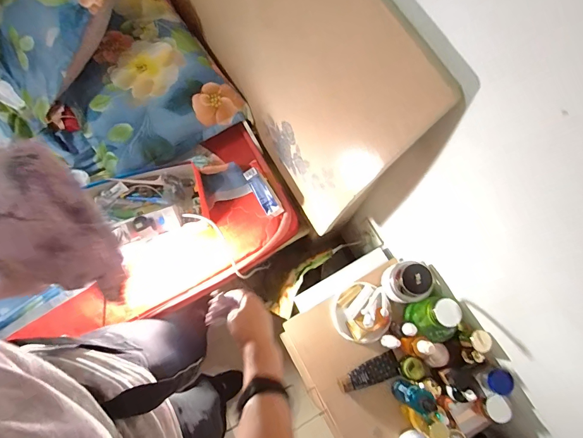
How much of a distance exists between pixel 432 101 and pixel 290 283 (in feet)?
2.12

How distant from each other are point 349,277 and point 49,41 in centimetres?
93.2

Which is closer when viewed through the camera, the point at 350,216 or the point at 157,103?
the point at 157,103

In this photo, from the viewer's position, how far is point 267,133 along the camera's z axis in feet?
3.01

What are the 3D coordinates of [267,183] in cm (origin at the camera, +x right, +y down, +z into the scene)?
(-6.3, -9.3, 93.6)

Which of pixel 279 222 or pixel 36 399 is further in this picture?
pixel 279 222

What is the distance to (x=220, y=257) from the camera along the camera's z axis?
0.90 metres

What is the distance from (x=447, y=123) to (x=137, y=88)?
2.484 feet

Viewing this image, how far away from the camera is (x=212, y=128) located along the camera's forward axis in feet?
3.06

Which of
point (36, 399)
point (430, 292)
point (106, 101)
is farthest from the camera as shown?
point (106, 101)

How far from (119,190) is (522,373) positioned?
98.9 cm

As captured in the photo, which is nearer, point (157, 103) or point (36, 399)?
point (36, 399)

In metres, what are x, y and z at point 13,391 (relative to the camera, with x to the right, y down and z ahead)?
(-0.169, 0.105, 0.216)

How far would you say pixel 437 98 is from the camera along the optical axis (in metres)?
0.51

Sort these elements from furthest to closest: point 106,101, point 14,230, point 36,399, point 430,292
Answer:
point 106,101
point 430,292
point 36,399
point 14,230

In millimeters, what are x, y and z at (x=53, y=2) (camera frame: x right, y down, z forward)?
(-556, -504, 828)

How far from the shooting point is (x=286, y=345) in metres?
1.04

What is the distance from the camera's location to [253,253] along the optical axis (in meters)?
0.92

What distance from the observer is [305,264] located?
3.396ft

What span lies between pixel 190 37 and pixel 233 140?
309 mm

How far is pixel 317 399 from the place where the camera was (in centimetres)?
96.5

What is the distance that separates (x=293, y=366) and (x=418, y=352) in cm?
40.3

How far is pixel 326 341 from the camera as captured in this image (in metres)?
1.01
